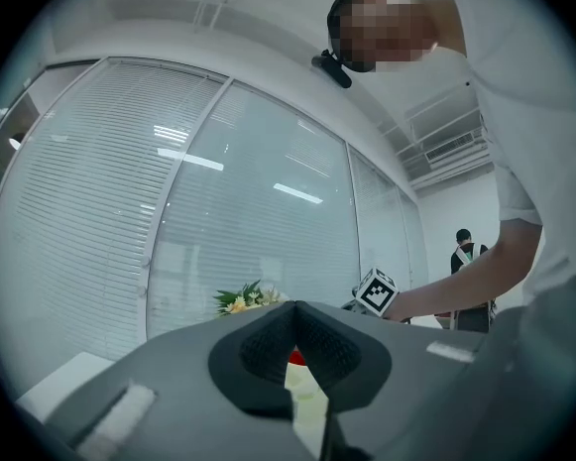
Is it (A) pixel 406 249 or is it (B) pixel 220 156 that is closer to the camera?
(B) pixel 220 156

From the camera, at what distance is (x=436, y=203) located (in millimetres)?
2084

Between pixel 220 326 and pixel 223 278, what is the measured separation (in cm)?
50.7

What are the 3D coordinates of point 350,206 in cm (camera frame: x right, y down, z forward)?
(44.6, -17.1, 100.8)

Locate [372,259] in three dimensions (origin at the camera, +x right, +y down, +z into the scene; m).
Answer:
(0.626, 0.218, 1.008)

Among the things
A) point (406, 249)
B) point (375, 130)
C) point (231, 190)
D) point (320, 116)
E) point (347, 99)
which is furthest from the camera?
point (375, 130)

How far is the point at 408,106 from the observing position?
1502mm

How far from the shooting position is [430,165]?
1858mm

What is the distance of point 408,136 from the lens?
1.916 meters

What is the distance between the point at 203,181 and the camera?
0.559 meters

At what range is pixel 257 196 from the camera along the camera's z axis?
2.189 ft

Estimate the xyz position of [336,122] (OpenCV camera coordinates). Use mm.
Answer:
(484, -1111, 1281)

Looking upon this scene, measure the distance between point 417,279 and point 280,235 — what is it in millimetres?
2056

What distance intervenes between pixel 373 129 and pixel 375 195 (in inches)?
61.28

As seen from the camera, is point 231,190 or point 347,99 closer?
point 231,190

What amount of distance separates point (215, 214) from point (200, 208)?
6.2 cm

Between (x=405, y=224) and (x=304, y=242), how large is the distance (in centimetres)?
171.6

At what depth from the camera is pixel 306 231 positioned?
0.760m

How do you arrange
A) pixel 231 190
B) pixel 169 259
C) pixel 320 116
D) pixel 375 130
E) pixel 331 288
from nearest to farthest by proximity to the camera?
pixel 169 259
pixel 231 190
pixel 331 288
pixel 320 116
pixel 375 130

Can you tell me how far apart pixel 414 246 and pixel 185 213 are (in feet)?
8.161

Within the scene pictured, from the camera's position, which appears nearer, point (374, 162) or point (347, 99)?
point (374, 162)

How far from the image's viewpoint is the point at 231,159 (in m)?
0.641

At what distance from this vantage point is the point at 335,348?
0.065 m
